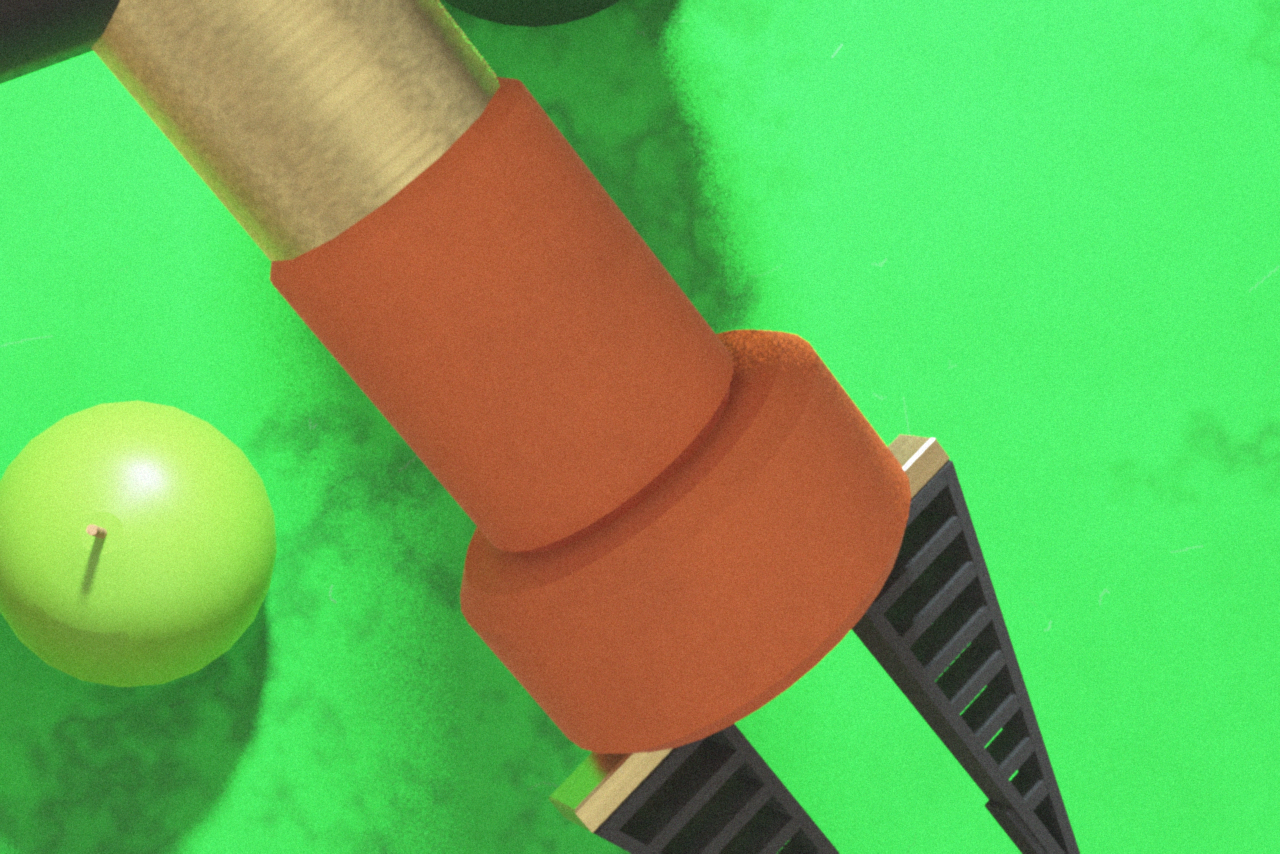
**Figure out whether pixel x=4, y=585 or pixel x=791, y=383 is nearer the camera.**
pixel x=791, y=383

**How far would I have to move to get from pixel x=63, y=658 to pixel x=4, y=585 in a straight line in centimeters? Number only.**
2.2

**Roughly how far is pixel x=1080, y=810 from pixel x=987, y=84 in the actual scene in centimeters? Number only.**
19.2

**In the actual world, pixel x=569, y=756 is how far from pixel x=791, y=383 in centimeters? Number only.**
22.0

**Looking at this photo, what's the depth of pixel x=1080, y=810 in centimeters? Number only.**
58.4

